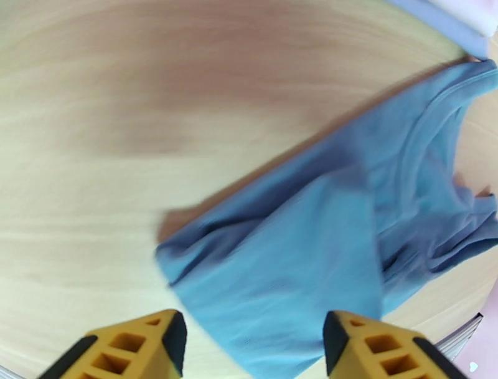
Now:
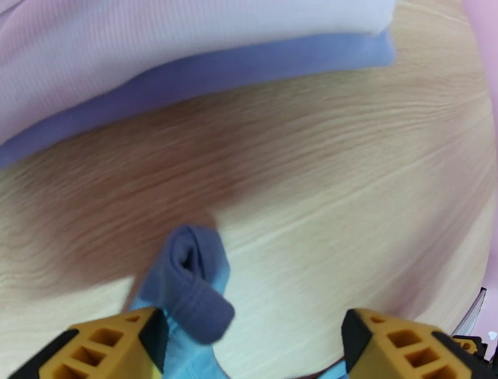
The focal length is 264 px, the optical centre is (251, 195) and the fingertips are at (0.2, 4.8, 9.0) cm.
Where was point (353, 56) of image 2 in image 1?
[466, 38]
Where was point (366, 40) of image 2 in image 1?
[478, 37]
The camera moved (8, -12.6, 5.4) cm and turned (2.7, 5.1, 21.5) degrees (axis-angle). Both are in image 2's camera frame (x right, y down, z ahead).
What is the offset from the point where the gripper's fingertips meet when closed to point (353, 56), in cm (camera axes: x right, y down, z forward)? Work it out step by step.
Match in image 1: (466, 38)
Lens distortion: too large to triangulate
Depth ≈ 10.2 cm
Right of the camera ≈ 4.7 cm
Down from the camera ≈ -6.5 cm
Offset = (right, down, depth) - fingertips = (4.7, -6.5, 10.2) - (0.2, 4.8, 9.0) = (4.5, -11.3, 1.2) cm
Between the fingers? no
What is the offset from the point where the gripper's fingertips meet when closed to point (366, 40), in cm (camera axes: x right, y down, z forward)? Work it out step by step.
Match in image 1: (478, 37)
Lens distortion: too large to triangulate
Depth ≈ 9.5 cm
Right of the camera ≈ 5.3 cm
Down from the camera ≈ -7.2 cm
Offset = (right, down, depth) - fingertips = (5.3, -7.2, 9.5) - (0.2, 4.8, 9.0) = (5.1, -12.0, 0.5) cm
Between the fingers? no
